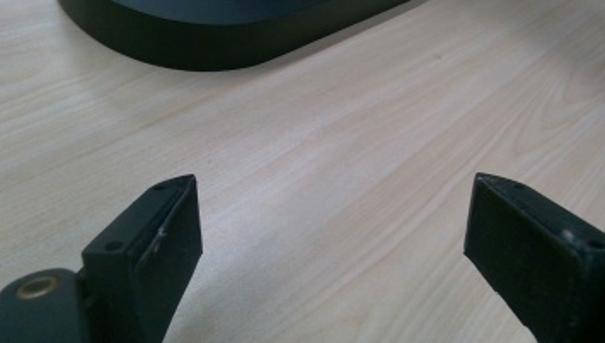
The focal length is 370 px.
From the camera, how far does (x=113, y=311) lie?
0.205 feet

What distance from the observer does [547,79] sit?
0.270 meters

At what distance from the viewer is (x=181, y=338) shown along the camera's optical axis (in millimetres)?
124

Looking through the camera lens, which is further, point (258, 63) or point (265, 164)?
point (258, 63)

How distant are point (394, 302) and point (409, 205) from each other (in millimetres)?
48

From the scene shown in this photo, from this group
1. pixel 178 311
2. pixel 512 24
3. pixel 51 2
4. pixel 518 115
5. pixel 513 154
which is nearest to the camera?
pixel 178 311

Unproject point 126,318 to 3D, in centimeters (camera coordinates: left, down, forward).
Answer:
(3.0, 2.5, 6.3)

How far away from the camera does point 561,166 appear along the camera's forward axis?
8.71 inches

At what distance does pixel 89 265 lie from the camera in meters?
0.061

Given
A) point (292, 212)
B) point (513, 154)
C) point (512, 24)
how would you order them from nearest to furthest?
point (292, 212) < point (513, 154) < point (512, 24)

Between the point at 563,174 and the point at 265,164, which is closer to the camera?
the point at 265,164

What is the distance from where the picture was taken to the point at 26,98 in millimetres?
156

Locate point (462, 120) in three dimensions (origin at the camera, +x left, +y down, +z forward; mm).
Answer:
(-95, -30, 220)

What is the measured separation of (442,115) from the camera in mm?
218

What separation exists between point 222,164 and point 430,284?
0.103 m

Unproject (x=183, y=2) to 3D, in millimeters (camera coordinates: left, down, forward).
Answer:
(69, -98, 212)

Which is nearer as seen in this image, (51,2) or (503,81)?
(51,2)

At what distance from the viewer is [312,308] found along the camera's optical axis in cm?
14.0

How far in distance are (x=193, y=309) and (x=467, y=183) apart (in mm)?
147

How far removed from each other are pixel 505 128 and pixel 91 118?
227 mm

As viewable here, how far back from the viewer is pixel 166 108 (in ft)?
0.562

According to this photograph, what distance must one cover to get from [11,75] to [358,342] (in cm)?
18.5

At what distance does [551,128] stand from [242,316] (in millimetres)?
225
